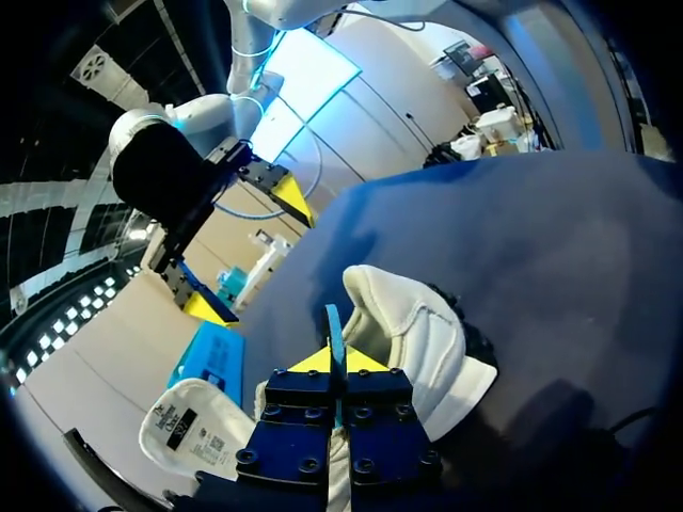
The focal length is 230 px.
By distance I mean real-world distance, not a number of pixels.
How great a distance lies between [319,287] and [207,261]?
7.135 ft

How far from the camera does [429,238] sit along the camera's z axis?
0.29 meters

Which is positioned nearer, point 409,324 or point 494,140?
point 409,324

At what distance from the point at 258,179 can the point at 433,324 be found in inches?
5.95

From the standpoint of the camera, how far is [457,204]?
0.29 metres

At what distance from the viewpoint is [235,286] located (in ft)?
5.52

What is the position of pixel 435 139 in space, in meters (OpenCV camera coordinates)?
(1.074, -1.362, 2.093)

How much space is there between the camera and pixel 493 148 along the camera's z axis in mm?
1566

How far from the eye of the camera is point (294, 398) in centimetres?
6.7

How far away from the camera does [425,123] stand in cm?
200.8

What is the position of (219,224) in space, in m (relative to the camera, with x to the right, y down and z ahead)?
(-1.211, -0.367, 2.023)

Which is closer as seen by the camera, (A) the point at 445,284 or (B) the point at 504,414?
(B) the point at 504,414

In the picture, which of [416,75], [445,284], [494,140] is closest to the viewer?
[445,284]

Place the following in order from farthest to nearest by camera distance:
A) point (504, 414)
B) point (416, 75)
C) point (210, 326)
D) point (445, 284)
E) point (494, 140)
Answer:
point (416, 75)
point (494, 140)
point (210, 326)
point (445, 284)
point (504, 414)

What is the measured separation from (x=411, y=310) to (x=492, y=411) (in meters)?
0.10

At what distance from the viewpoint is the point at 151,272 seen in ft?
6.89

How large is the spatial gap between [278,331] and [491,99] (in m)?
2.56

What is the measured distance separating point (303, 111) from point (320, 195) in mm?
853

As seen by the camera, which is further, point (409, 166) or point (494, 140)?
point (409, 166)

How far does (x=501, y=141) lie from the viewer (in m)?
1.50

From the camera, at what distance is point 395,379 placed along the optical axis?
3.04 inches

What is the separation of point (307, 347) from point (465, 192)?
1.124 feet

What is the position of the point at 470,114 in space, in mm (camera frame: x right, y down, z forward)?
(1610, -1810, 2006)
